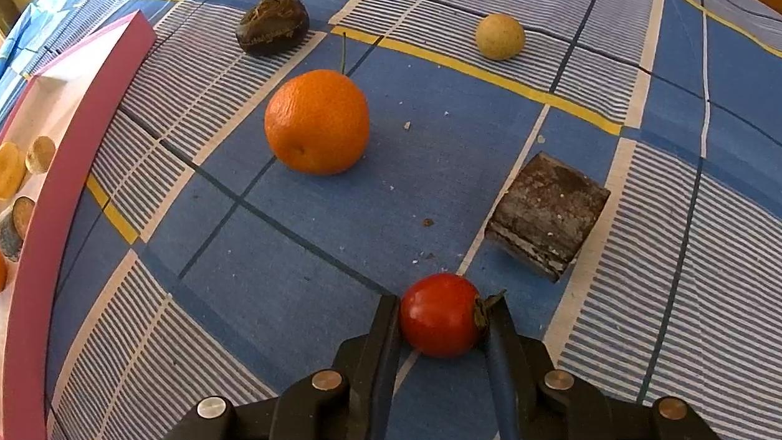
Prompt: Which way do you tap the small red fruit at pixel (443, 320), left or right in this view, to close the gap between it and the small orange fruit at pixel (319, 114)? Answer in JSON.
Response: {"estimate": "left"}

Prompt: Between the small red fruit at pixel (443, 320) and the small orange fruit at pixel (319, 114), which would max() with key set to pixel x return, the small red fruit at pixel (443, 320) or the small orange fruit at pixel (319, 114)? Answer in JSON.
Response: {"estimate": "the small red fruit"}

